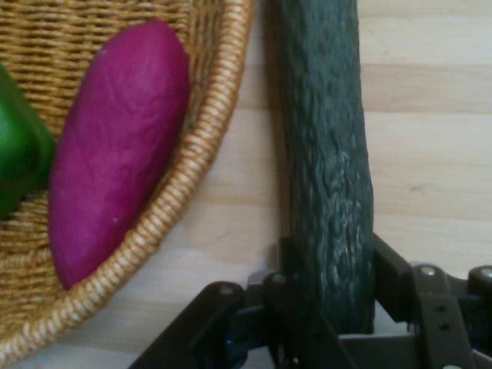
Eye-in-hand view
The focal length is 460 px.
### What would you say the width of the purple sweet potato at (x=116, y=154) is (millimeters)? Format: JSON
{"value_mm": 43}

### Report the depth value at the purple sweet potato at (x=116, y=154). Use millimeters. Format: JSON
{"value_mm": 185}

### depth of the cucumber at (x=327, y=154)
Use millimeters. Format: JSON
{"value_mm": 167}

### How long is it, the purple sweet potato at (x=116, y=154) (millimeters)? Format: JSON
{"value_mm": 113}

